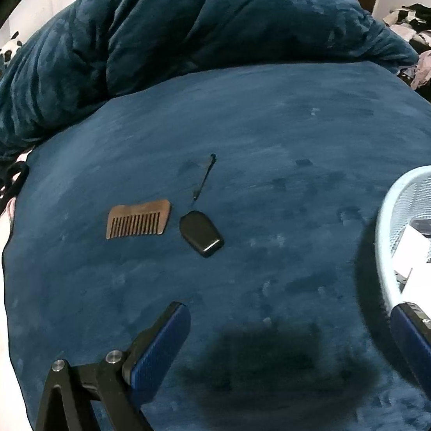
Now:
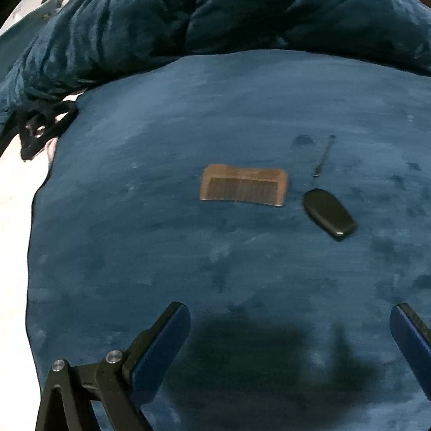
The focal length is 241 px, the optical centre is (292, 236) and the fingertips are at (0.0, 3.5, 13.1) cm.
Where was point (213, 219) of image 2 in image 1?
[113, 254]
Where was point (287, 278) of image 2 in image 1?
[164, 297]
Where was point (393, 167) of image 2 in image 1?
[278, 170]
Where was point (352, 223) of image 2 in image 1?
[218, 239]
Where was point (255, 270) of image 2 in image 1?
[141, 292]
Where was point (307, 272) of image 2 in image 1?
[179, 290]
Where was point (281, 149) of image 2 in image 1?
[169, 180]
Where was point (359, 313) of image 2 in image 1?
[224, 323]
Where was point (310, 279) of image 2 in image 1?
[182, 296]
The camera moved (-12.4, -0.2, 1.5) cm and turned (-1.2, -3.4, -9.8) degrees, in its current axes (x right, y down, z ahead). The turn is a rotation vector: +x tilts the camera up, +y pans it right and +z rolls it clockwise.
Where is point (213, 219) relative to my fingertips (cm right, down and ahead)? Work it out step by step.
Same point in image 1: (113, 254)
Lens distortion: too large to triangulate
Estimated depth ≈ 23.1 cm
Right of the camera ≈ -7.9 cm
Down from the camera ≈ -1.8 cm
From the fingertips = (right, down, depth) - fingertips = (-7.9, -1.8, 23.1) - (0.0, 3.5, 13.1) = (-7.9, -5.3, 10.0) cm
Would closing now pinch that exact spot? no
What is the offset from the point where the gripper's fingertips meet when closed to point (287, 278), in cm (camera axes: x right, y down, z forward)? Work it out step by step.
Same point in image 1: (164, 297)
Lens distortion: too large to triangulate
Estimated depth ≈ 21.3 cm
Right of the camera = (x - centre x) × depth / focal length = (287 - 292) × 21.3 / 241 = -0.4 cm
Down from the camera = (y - centre y) × depth / focal length = (278 - 236) × 21.3 / 241 = 3.7 cm
From the fingertips = (right, down, depth) - fingertips = (-0.4, 3.7, 21.3) - (0.0, 3.5, 13.1) = (-0.4, 0.2, 8.2) cm
Would closing now pinch that exact spot? no
